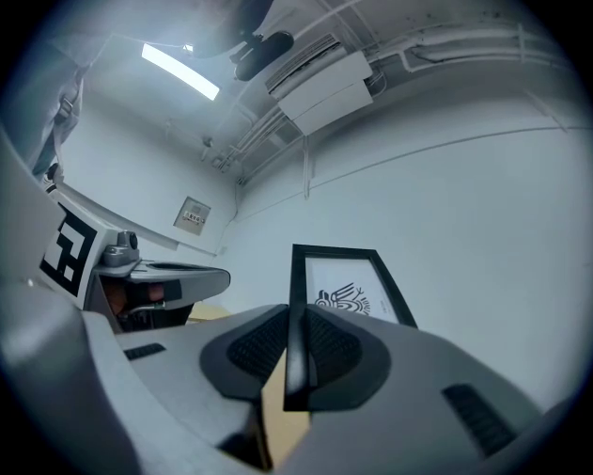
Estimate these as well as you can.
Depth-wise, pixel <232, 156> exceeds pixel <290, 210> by 0.63 m.
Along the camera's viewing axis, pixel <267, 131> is 1.51 m out.
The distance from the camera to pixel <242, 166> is 2.11 m.
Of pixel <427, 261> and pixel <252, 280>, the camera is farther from pixel <252, 280>.
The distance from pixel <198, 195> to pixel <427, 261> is 2.60 m.
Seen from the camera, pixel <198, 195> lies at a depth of 1.88 m.
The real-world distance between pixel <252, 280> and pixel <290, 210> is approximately 0.76 m.
